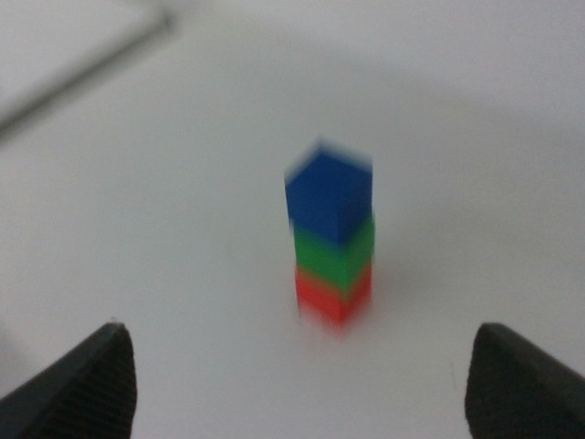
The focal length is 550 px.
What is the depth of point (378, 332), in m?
0.488
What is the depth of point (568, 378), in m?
0.091
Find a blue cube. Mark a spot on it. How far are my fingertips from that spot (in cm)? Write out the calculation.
Where the fingertips would meet: pixel (302, 365), depth ~ 11.9 cm
Blue cube: pixel (329, 183), depth ~ 40.5 cm
Forward = object depth - fingertip depth = 40.5 - 11.9 = 28.6 cm
Right of the fingertips ~ 3.6 cm
Down from the fingertips ~ -5.7 cm
Distance = sqrt(forward**2 + right**2 + down**2) = sqrt(28.6**2 + 3.6**2 + (-5.7)**2) = 29.4 cm
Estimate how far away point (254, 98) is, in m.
0.747
